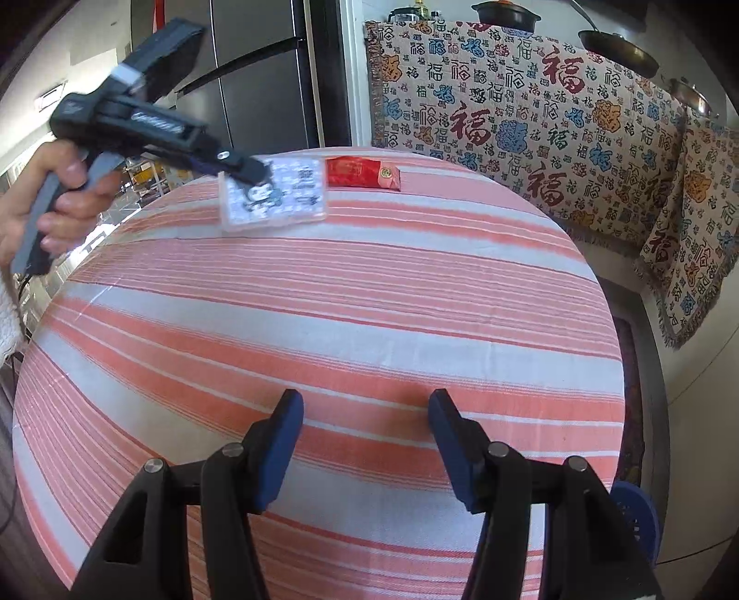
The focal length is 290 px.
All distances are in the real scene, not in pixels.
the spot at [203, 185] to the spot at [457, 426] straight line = 51.1cm.
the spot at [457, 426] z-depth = 9.1cm.
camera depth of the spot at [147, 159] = 13.6cm.
